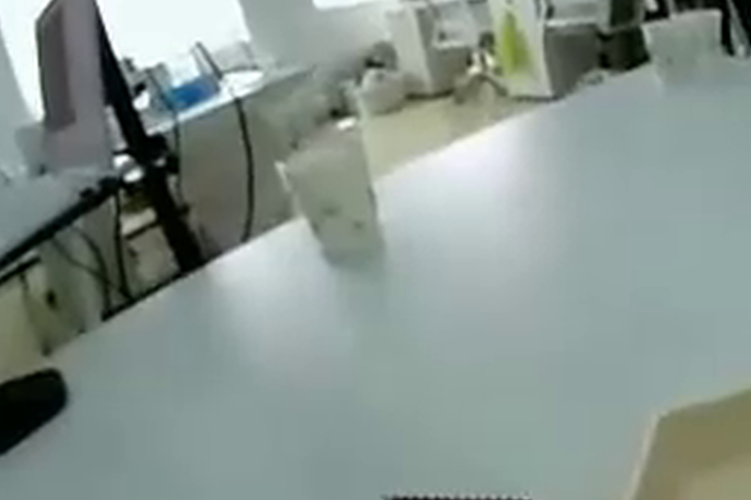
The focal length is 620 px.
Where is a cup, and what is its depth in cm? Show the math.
Pixel: (322, 173)
Edges: (297, 208), (369, 184)
Apparent size = sqrt((369 - 297)^2 + (208 - 184)^2) = 76 px
True size: about 6.2 cm
Distance = focal length * true size / apparent size = 620 * 6.2 / 76 = 50.6 cm
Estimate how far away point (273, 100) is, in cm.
201.8
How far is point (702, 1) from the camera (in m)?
3.44
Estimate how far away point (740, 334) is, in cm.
30.5
